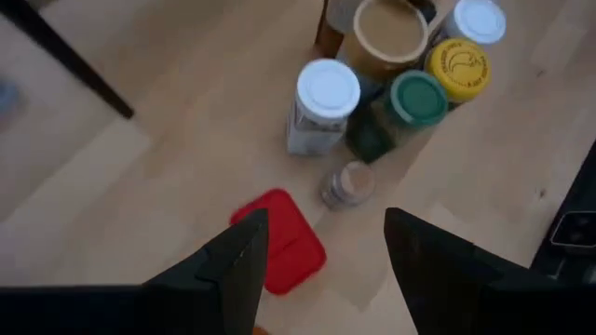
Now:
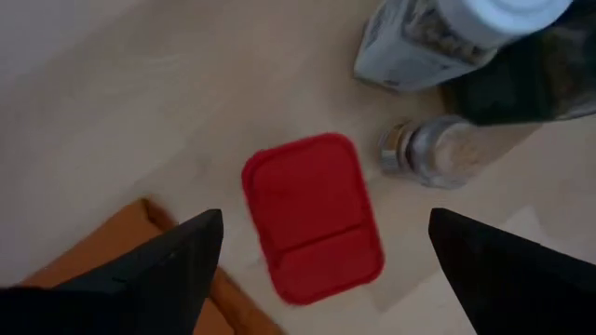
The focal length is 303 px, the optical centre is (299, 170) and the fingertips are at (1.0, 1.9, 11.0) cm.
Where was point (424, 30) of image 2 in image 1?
[305, 124]
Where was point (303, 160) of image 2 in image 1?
[261, 206]
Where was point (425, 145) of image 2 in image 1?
[336, 181]
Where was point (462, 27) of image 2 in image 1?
[317, 120]
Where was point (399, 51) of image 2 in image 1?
[302, 136]
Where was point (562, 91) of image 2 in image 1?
[391, 132]
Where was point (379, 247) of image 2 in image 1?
[321, 247]
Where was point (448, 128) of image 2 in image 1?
[345, 168]
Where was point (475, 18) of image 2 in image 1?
[318, 116]
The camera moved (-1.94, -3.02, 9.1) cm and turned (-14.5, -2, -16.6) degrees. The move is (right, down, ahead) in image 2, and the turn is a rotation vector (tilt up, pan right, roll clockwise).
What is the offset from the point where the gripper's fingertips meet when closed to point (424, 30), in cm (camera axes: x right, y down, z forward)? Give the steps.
In image 1: (305, 124)
Lens distortion: small
Without the rotation = (305, 124) rotated by (14.5, 2, 16.6) degrees = (342, 47)
Parallax in x = 342 − 424 = -82 px
Pixels from centre = 342 − 299 = 43 px
Depth = (focal length × move right − pixels from centre × move ahead) / parallax = (303 × (-1.94) − 43 × 9.1) / (-82) = (-587.82 − 391.3) / (-82) = -979.12 / (-82) = 11.9 cm
Right of the camera = (x − centre x) × depth / focal length = (424 − 299) × 11.9 / 303 = 4.9 cm
Down from the camera = (y − centre y) × depth / focal length = (30 − 170) × 11.9 / 303 = -5.5 cm
Offset = (right, down, depth) − fingertips = (4.9, -5.5, 11.9) − (1.0, 1.9, 11.0) = (3.9, -7.4, 0.9) cm
Would the fingertips close on that exact spot? no
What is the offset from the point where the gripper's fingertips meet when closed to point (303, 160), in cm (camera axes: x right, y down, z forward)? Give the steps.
In image 1: (261, 206)
Lens distortion: small
Without the rotation = (261, 206) rotated by (14.5, 2, 16.6) degrees = (274, 119)
Parallax in y = 119 − 160 = -41 px
Pixels from centre = 119 − 170 = -51 px
Depth = (focal length × move down − pixels from centre × move ahead) / parallax = (303 × (-3.02) − (-51) × 9.1) / (-41) = (-915.06 − (-464.1)) / (-41) = -450.96 / (-41) = 11.0 cm
Right of the camera = (x − centre x) × depth / focal length = (303 − 299) × 11.0 / 303 = 0.1 cm
Down from the camera = (y − centre y) × depth / focal length = (160 − 170) × 11.0 / 303 = -0.4 cm
Offset = (right, down, depth) − fingertips = (0.1, -0.4, 11.0) − (1.0, 1.9, 11.0) = (-0.9, -2.3, 0.0) cm
Would the fingertips close on that exact spot? no
